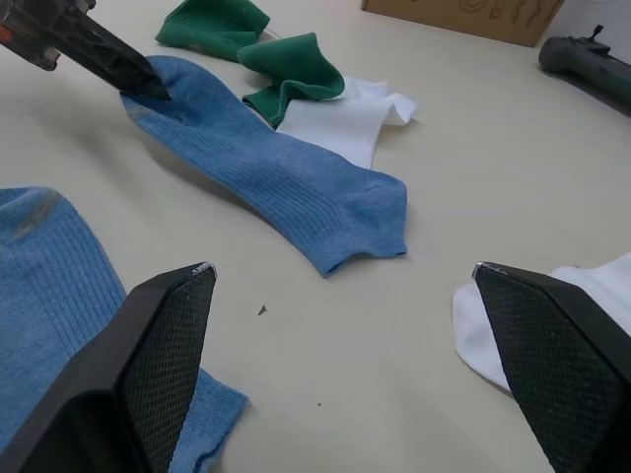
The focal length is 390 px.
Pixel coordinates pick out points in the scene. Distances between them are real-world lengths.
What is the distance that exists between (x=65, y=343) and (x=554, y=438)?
0.631ft

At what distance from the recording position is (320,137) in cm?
30.7

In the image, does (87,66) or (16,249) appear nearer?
(16,249)

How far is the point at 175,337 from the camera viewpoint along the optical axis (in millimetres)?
74

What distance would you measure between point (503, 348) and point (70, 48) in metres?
0.302

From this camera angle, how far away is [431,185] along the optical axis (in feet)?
0.982

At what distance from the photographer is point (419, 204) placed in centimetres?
28.3

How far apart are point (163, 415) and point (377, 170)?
260mm

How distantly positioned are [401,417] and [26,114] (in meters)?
0.329

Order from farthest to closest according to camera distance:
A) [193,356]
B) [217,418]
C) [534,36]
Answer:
[534,36], [217,418], [193,356]

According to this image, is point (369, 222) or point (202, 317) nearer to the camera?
point (202, 317)

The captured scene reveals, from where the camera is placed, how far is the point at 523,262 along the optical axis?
0.845ft

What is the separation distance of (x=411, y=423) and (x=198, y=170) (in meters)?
0.197

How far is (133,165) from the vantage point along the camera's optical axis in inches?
10.47

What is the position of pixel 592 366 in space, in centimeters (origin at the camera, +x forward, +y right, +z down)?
(6.1, 4.5, 2.1)

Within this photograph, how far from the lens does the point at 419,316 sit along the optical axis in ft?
0.721

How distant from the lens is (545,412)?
0.073m

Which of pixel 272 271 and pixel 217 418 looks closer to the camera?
pixel 217 418

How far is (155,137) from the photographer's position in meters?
0.266

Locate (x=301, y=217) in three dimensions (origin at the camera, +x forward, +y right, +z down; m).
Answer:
(0.251, -0.009, -0.011)

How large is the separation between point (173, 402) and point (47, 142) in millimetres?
272

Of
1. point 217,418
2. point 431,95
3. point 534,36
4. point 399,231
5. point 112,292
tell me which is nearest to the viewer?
point 217,418

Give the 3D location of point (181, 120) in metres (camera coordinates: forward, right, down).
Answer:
(0.295, -0.103, -0.087)
